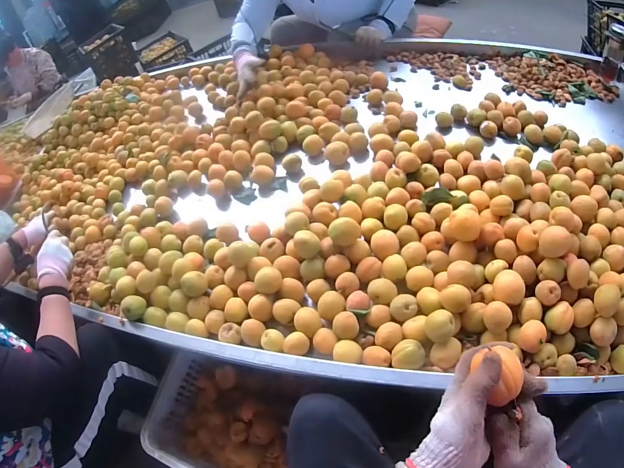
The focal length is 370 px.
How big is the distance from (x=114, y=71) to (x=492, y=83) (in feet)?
6.929

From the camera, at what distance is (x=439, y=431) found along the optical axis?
0.273m

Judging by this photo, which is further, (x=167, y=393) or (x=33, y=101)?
(x=33, y=101)

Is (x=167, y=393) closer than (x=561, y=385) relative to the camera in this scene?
No

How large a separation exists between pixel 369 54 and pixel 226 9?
233.2cm

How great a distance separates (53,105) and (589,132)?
6.862 ft

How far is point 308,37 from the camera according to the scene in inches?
51.09

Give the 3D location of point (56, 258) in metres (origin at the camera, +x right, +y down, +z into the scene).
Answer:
(-0.543, 0.047, 0.647)

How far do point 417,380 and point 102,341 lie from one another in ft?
1.764

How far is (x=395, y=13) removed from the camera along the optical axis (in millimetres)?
1072

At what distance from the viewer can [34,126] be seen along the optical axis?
1.307 metres

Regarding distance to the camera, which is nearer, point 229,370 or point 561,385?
point 561,385

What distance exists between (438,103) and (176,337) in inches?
32.80

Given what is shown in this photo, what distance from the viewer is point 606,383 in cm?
39.1

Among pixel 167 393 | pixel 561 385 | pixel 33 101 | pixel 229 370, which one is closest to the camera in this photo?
pixel 561 385

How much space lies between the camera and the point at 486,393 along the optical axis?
0.860 ft

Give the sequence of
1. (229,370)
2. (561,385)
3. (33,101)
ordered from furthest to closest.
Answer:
(33,101)
(229,370)
(561,385)

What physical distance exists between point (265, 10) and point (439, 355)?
1.219 meters

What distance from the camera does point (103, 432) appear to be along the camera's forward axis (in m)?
0.589

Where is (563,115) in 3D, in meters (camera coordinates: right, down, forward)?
(0.674, -0.330, 0.795)

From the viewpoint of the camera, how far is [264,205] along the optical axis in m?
0.844

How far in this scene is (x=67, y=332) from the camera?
54.8 centimetres

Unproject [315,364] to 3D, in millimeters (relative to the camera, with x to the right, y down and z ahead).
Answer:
(4, 194, 525)
